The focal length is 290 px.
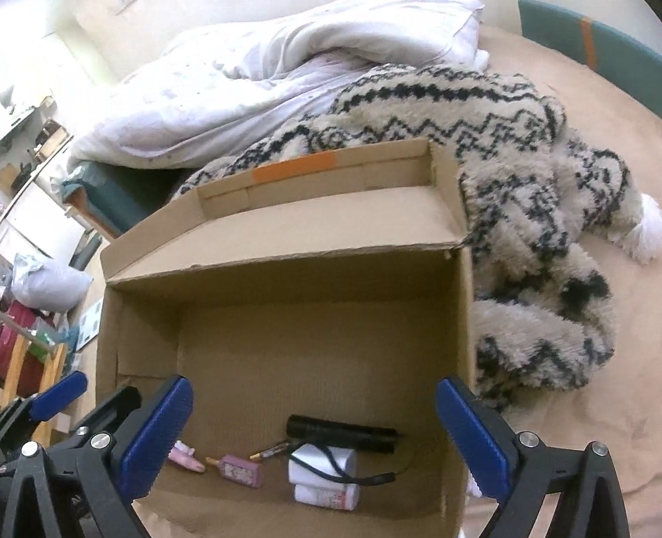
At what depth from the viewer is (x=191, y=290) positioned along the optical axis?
0.727 ft

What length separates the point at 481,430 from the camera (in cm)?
6.8

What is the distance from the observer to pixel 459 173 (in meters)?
0.143

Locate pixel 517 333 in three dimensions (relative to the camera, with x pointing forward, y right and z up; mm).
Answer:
(166, 127, -40)

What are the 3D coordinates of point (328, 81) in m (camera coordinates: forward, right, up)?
(0.486, 0.000, 0.367)

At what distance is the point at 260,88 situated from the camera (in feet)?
1.625

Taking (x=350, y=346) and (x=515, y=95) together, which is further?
(x=515, y=95)

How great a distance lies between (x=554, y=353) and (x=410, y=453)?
0.431ft

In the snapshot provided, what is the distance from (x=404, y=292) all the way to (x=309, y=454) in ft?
0.460

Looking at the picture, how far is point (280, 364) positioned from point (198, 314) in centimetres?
11.5

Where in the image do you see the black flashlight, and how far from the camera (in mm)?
(343, 433), 196 mm

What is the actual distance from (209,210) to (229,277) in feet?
0.689

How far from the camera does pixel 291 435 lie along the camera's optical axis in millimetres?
206

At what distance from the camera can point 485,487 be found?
57mm

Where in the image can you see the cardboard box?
[459,326]

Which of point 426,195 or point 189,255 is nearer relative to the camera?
point 189,255

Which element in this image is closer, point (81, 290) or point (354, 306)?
point (354, 306)

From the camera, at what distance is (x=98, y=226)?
0.438 m

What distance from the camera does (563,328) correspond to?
0.155m
